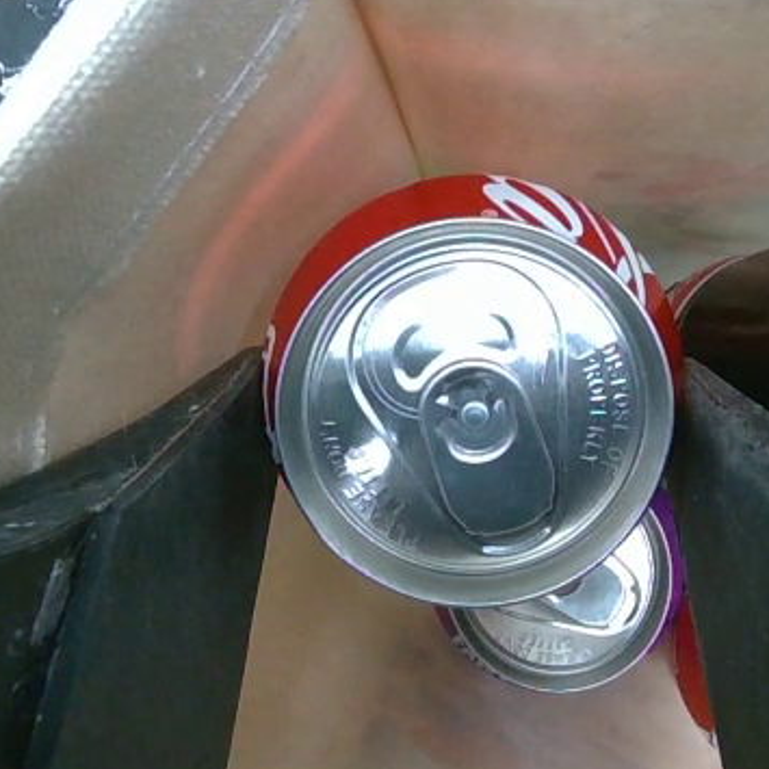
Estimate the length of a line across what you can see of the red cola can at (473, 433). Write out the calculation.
Actual span ≈ 5.9 cm
Edge pixels: (473, 176), (473, 605)
Apparent span = 605 − 176 = 429 px
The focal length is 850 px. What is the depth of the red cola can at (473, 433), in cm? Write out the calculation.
Distance from the camera = focal length × actual span ÷ apparent span = 850 × 5.9 ÷ 429 = 11.7 cm
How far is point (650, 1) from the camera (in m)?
0.104
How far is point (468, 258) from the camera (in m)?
0.112
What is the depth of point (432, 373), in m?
0.113
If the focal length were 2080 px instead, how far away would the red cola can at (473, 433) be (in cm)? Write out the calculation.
Distance from the camera = focal length × actual span ÷ apparent span = 2080 × 5.9 ÷ 429 = 28.6 cm
